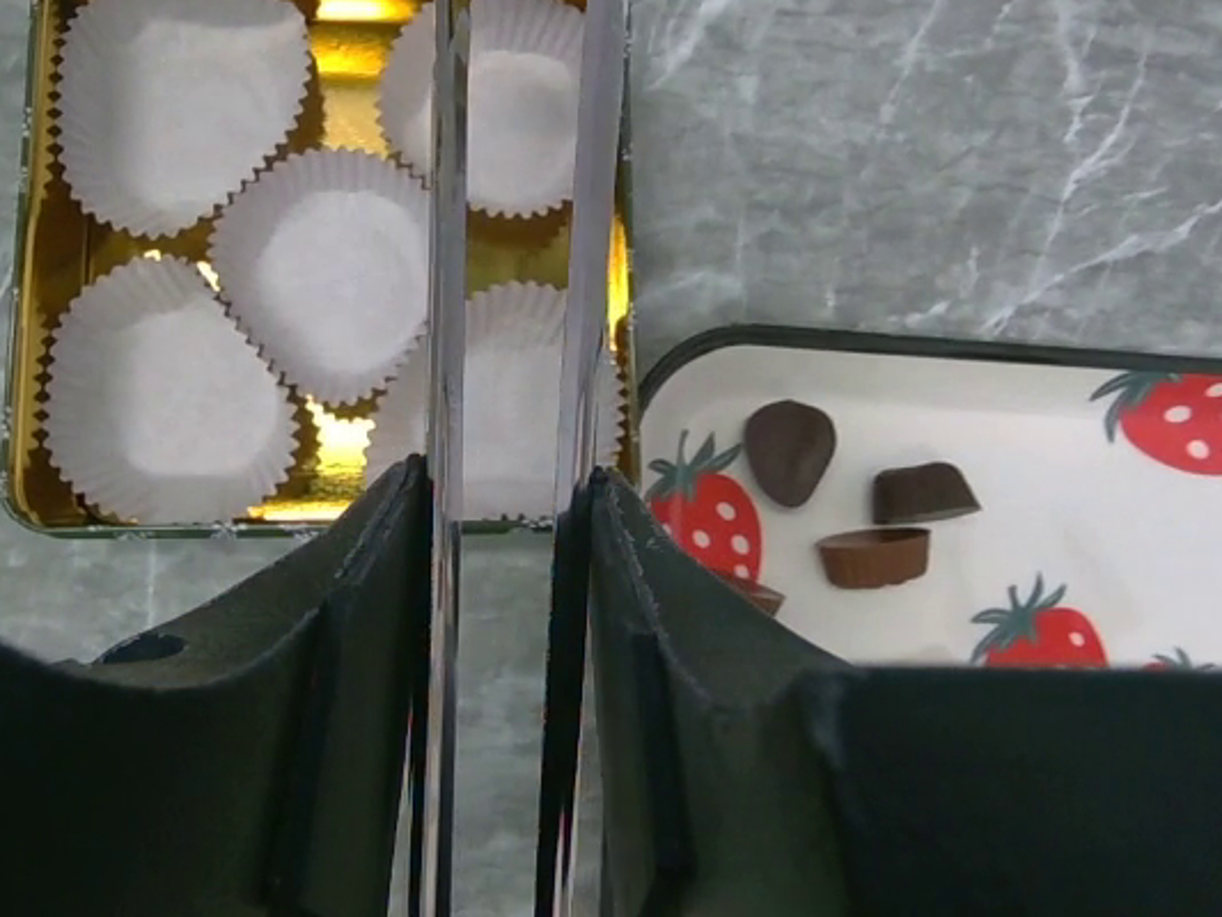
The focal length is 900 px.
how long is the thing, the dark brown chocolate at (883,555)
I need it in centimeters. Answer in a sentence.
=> It comes to about 3.3 cm.
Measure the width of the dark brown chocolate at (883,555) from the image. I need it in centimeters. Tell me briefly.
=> Around 1.8 cm across.
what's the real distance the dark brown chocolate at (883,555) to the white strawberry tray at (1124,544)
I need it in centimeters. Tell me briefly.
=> Around 10.6 cm, point to point.
